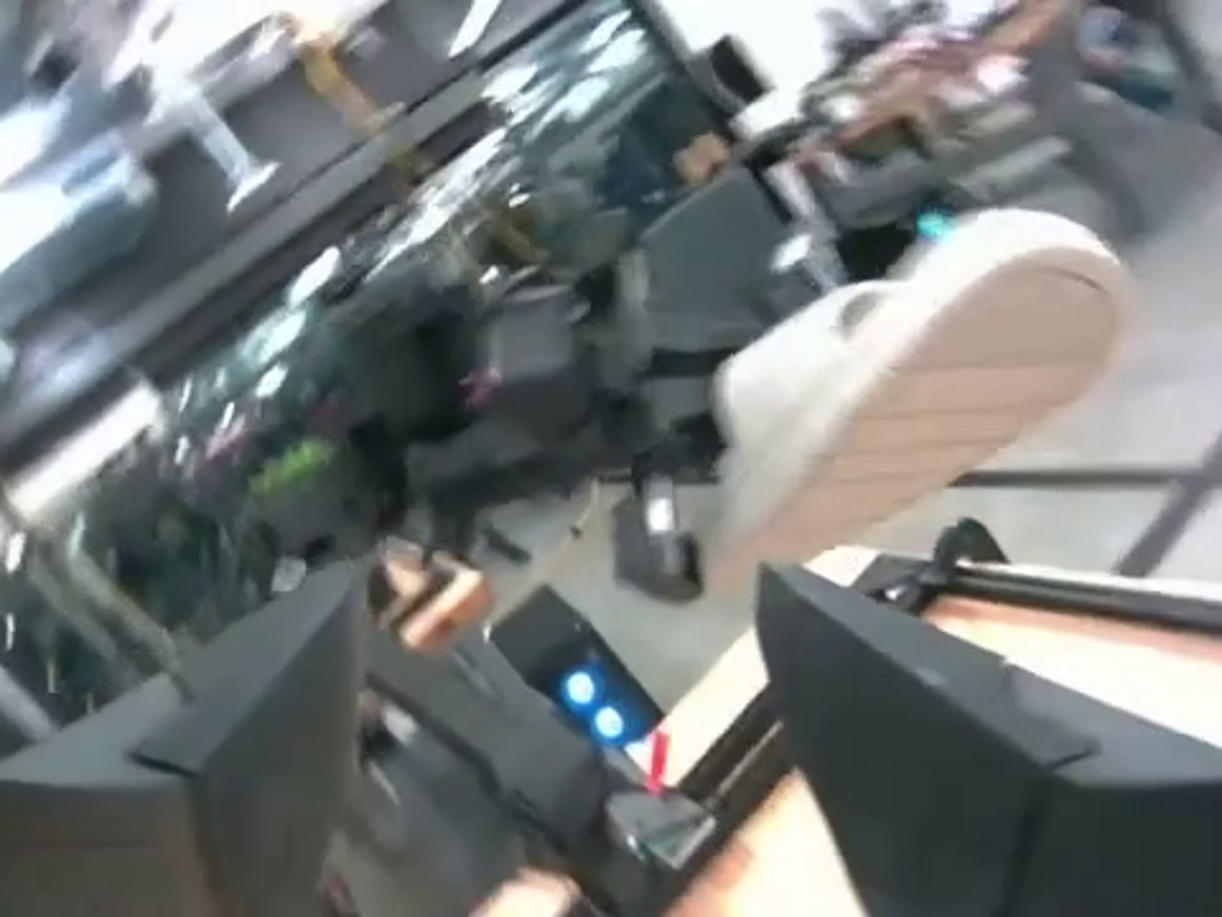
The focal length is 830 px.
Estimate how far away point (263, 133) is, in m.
4.275
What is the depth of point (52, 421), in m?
4.083
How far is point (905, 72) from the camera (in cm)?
328.0
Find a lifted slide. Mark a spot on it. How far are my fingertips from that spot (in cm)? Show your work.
Where the fingertips would meet: pixel (585, 595), depth: about 10.9 cm
Lifted slide: pixel (945, 357), depth: about 28.0 cm
Forward = object depth - fingertip depth = 28.0 - 10.9 = 17.1 cm
Right of the fingertips: about 13.9 cm
Down from the fingertips: about -5.1 cm
Total distance = sqrt(forward^2 + right^2 + down^2) = sqrt(17.1^2 + 13.9^2 + (-5.1)^2) = 22.6 cm
